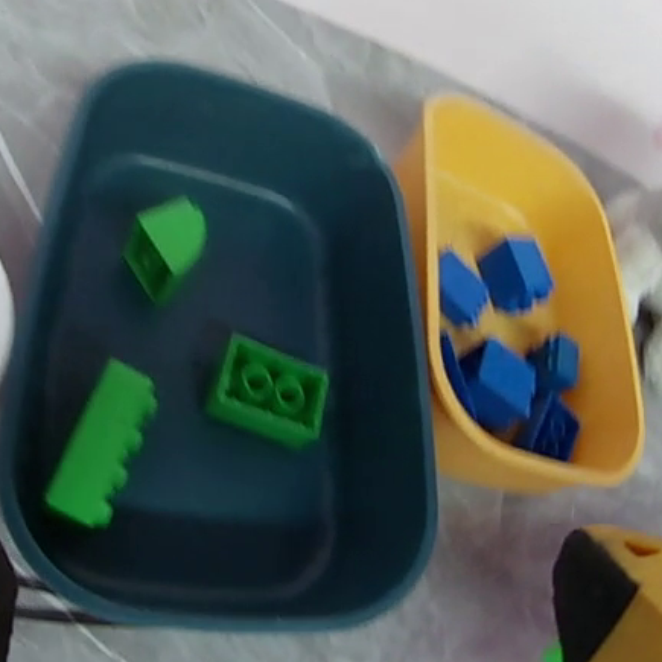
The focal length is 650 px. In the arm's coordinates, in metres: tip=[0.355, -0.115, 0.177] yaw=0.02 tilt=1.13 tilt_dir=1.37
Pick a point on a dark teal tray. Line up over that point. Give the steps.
Dark teal tray: pixel (236, 530)
Going straight down, the gripper lands at: (144, 599)
Offset right in the picture ~ 0.055 m
Offset up in the picture ~ 0.039 m
Picture right, in the arm's axes = (cos(yaw), sin(yaw)) = (cos(0.02), sin(0.02)) = (1.000, 0.020)
Picture up, in the arm's axes = (-sin(yaw), cos(yaw)) = (-0.020, 1.000)
Move = offset right * picture right + offset up * picture up = 0.055 * (1.000, 0.020) + 0.039 * (-0.020, 1.000) = (0.054, 0.040) m
Goal = tip + move = (0.355, -0.115) + (0.054, 0.040) = (0.409, -0.075) m
Distance to move = sqrt(0.054**2 + 0.040**2) = 0.067 m
Lined up already (within 0.02 m)? 0.067 >= 0.02, so no
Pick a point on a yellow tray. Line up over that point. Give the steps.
Yellow tray: pixel (481, 177)
Going straight down, the gripper lands at: (144, 599)
Offset right in the picture ~ 0.223 m
Offset up in the picture ~ 0.290 m
Picture right, in the arm's axes = (cos(yaw), sin(yaw)) = (cos(0.02), sin(0.02)) = (1.000, 0.020)
Picture up, in the arm's axes = (-sin(yaw), cos(yaw)) = (-0.020, 1.000)
Move = offset right * picture right + offset up * picture up = 0.223 * (1.000, 0.020) + 0.290 * (-0.020, 1.000) = (0.217, 0.294) m
Goal = tip + move = (0.355, -0.115) + (0.217, 0.294) = (0.572, 0.179) m
Distance to move = sqrt(0.217**2 + 0.294**2) = 0.365 m
Lined up already (within 0.02 m)? 0.365 >= 0.02, so no
